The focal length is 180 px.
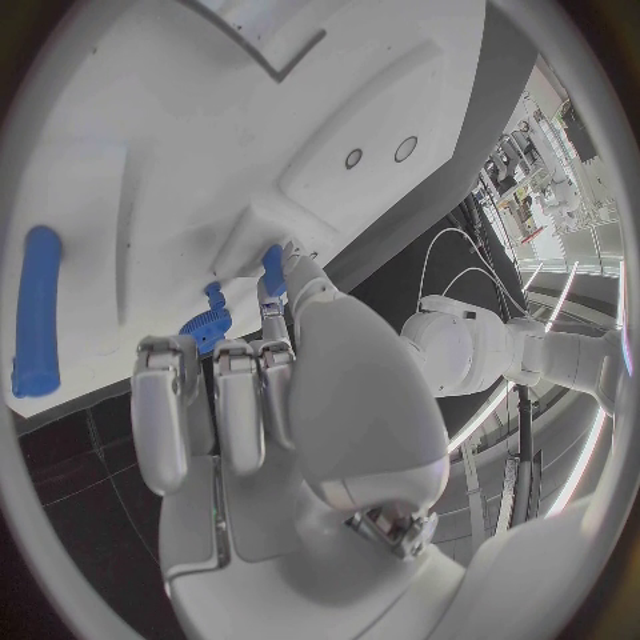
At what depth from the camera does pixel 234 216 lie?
9.1 cm

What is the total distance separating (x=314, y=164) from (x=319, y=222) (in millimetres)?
58

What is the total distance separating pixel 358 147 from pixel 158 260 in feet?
0.414

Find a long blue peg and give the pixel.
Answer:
[38,327]

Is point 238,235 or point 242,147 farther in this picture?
point 238,235

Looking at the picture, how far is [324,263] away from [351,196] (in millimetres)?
113

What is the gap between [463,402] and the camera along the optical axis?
2.828ft

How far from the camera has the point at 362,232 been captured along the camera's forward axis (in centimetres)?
23.1

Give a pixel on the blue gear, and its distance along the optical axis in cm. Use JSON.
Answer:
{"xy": [207, 330], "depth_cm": 16.5}

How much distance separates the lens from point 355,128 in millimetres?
75

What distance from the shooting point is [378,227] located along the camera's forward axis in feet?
0.803

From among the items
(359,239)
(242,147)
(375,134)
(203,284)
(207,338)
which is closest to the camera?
(242,147)

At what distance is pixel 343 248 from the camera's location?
246 mm

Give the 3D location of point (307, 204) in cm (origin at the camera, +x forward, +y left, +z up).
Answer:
(11.6, 0.3, 6.4)

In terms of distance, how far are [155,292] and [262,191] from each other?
0.086 meters

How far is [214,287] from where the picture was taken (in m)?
0.133

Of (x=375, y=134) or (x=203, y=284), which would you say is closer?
(x=375, y=134)

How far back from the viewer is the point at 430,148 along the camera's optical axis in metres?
0.116

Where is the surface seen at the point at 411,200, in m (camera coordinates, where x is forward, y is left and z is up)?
(0.219, -0.145, 0.140)
